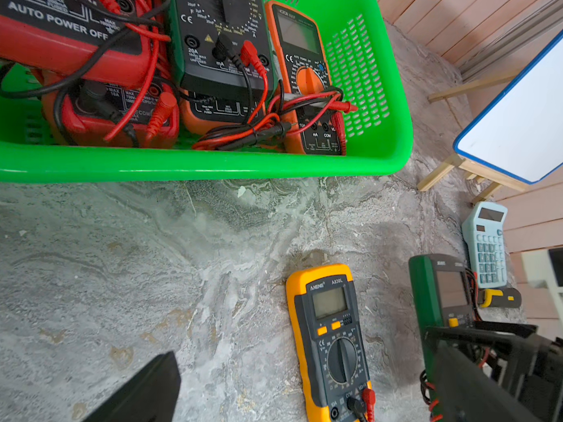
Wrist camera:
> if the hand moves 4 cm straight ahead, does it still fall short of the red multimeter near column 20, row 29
Yes
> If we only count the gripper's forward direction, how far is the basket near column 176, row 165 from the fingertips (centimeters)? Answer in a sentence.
Along the gripper's pointing direction, the basket near column 176, row 165 lies ahead of the fingertips by 8.1 cm.
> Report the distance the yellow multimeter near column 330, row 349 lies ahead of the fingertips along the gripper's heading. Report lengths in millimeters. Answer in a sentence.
Along the tool axis, the yellow multimeter near column 330, row 349 sits beyond the tool tip by 106 mm.
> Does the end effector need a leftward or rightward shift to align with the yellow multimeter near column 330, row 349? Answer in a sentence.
To line up with the yellow multimeter near column 330, row 349, the gripper must shift right.
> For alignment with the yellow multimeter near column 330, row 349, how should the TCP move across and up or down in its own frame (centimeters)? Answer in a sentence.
The sideways and vertical offset from the gripper's axis to the yellow multimeter near column 330, row 349 is 2.2 cm to the right and 13.4 cm down.
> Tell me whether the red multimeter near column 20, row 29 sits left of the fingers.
Yes
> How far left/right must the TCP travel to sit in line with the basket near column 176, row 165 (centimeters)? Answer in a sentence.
To line the gripper up with the basket near column 176, row 165, it needs to move 7.1 cm to the left.
